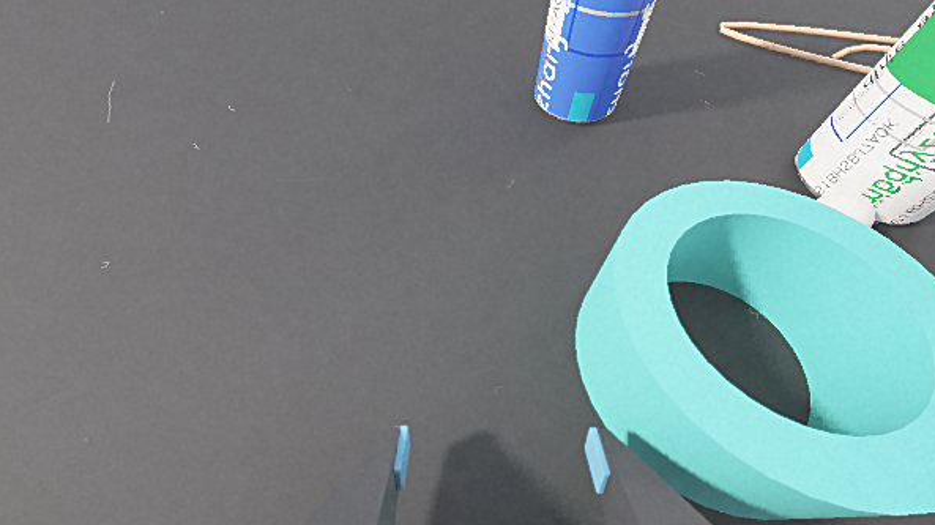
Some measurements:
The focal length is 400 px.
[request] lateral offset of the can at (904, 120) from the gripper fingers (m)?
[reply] About 0.181 m to the right.
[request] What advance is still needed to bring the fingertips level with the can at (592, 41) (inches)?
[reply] About 6.2 in, forward only.
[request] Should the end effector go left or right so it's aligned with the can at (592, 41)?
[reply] Right, no doubt.
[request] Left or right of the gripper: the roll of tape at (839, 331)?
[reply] Right.
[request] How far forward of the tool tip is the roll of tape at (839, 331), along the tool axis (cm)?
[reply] Still 3.4 cm.
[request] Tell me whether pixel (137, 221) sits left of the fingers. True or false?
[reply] True.
